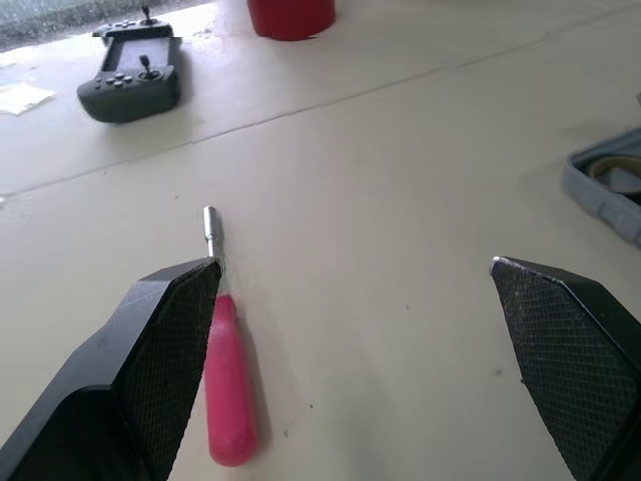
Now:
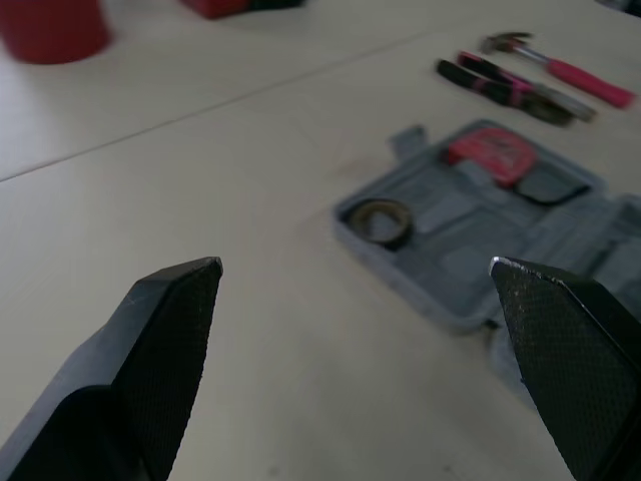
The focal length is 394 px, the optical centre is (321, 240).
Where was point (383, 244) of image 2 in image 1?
[625, 195]
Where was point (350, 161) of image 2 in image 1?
[579, 121]
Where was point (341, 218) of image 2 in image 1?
[576, 167]
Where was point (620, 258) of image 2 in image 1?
out of view
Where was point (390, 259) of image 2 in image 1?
[634, 208]
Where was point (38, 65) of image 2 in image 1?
[280, 42]
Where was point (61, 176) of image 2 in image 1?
[303, 122]
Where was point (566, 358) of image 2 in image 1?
on the gripper
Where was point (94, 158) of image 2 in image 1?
[328, 110]
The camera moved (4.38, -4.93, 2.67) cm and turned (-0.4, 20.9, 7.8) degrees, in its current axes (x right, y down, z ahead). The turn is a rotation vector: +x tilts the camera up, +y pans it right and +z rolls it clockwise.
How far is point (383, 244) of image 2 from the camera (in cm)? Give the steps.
Same point in image 1: (625, 195)
Lens distortion: small
With the camera's turn undone = (625, 195) rotated by (0.4, -20.9, -7.8) degrees = (433, 175)
Shift in y = 175 − 244 = -69 px
Pixels from centre = 175 − 240 = -65 px
Depth = (focal length × move down − pixels from centre × move ahead) / shift = (394 × (-4.93) − (-65) × 2.67) / (-69) = (-1942.42 − (-173.55)) / (-69) = -1768.87 / (-69) = 25.6 cm
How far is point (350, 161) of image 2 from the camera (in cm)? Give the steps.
Same point in image 1: (579, 121)
Lens distortion: small
With the camera's turn undone = (579, 121) rotated by (0.4, -20.9, -7.8) degrees = (392, 114)
Shift in y = 114 − 161 = -47 px
Pixels from centre = 114 − 240 = -126 px
Depth = (focal length × move down − pixels from centre × move ahead) / shift = (394 × (-4.93) − (-126) × 2.67) / (-47) = (-1942.42 − (-336.42)) / (-47) = -1606 / (-47) = 34.2 cm
